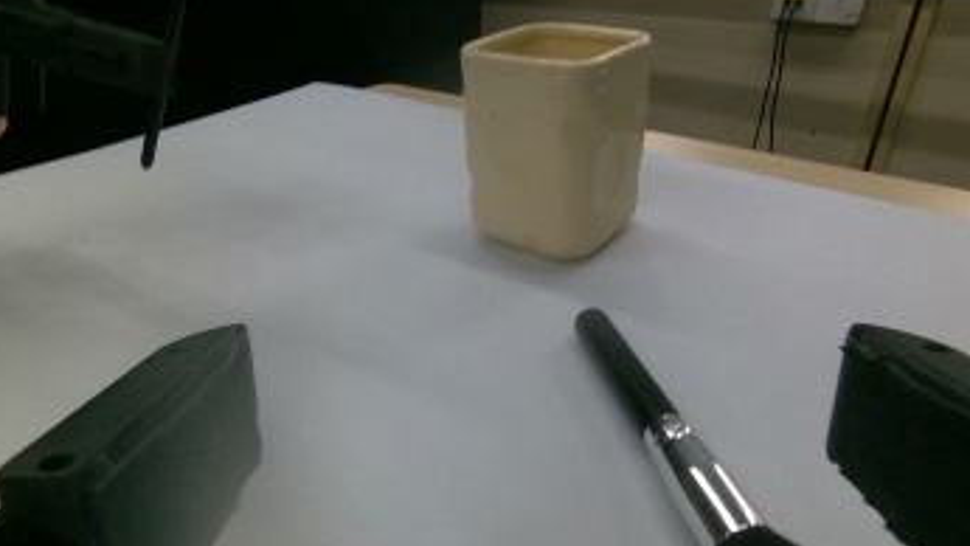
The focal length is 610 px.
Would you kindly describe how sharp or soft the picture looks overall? The picture looks rather soft and slightly blurry, with little fine detail.
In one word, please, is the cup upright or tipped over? Upright
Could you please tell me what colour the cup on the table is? The cup is cream or pale beige.
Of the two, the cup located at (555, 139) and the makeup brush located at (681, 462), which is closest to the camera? the makeup brush
